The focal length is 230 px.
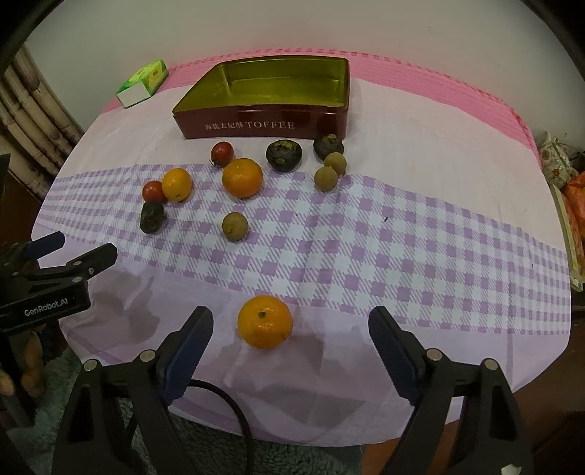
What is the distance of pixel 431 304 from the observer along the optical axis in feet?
0.57

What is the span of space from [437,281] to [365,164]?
0.15 m

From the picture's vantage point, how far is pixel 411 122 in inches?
10.16

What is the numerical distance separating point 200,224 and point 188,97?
0.22 m

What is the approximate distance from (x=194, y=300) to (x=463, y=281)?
10.41 inches

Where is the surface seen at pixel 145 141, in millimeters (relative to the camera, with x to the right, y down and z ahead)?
(-252, -184, 298)

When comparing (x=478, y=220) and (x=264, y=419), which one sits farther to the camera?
(x=478, y=220)

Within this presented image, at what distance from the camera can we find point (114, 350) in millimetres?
176

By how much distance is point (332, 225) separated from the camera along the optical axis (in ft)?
0.68

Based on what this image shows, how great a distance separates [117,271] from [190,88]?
395 mm

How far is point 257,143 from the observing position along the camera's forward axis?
25.9 centimetres

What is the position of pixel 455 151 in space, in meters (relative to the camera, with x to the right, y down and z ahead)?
(0.233, -0.137, 0.236)

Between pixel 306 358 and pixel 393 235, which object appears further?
pixel 393 235

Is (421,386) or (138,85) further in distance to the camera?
(138,85)

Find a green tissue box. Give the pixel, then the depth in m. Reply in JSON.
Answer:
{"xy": [143, 83], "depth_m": 0.336}

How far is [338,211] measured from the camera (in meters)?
0.21

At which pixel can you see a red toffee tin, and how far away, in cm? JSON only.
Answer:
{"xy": [255, 126], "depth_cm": 24.6}

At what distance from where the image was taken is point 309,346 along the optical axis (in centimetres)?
17.2

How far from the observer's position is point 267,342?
152 mm
